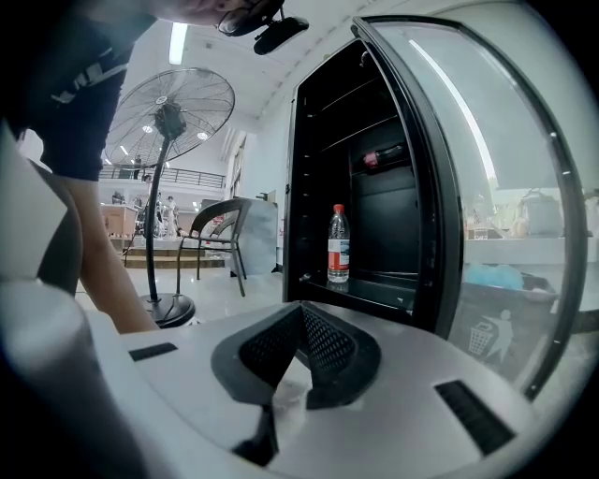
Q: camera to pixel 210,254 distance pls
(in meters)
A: 1.83 m
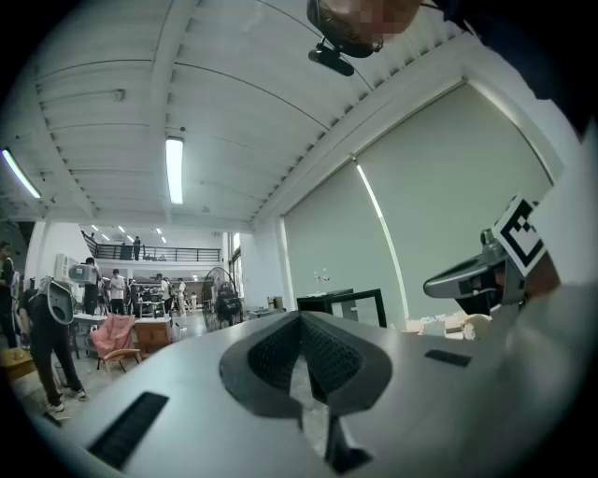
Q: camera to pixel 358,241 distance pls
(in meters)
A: 1.59 m
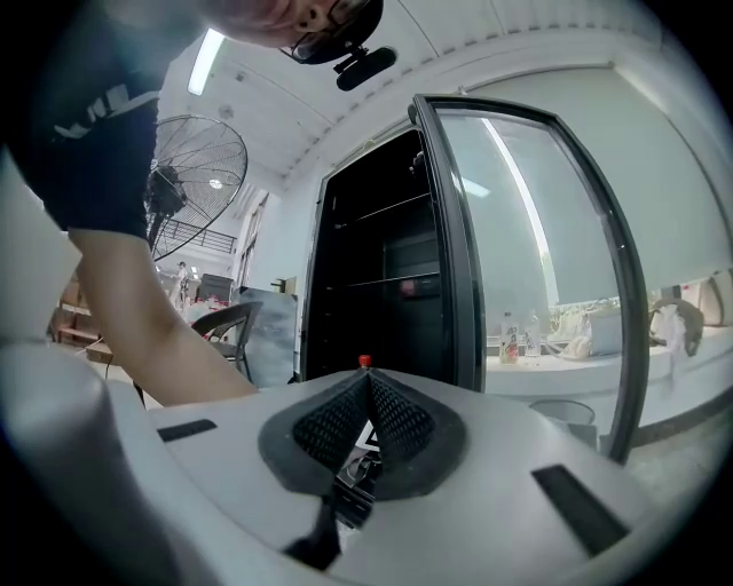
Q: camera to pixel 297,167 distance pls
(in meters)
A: 2.37 m
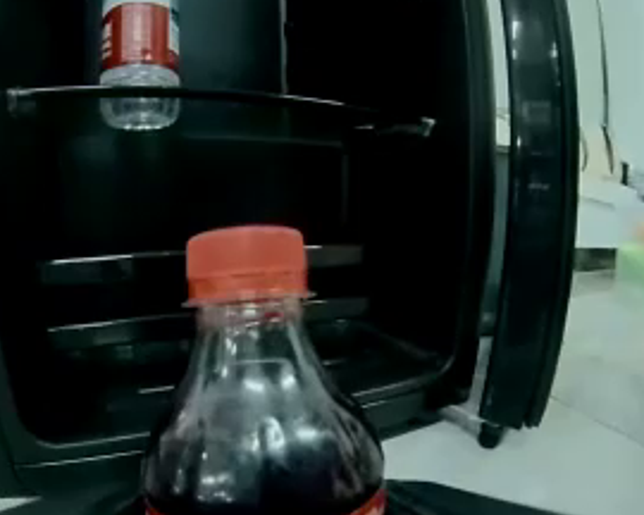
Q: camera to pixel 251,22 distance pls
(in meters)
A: 0.49 m
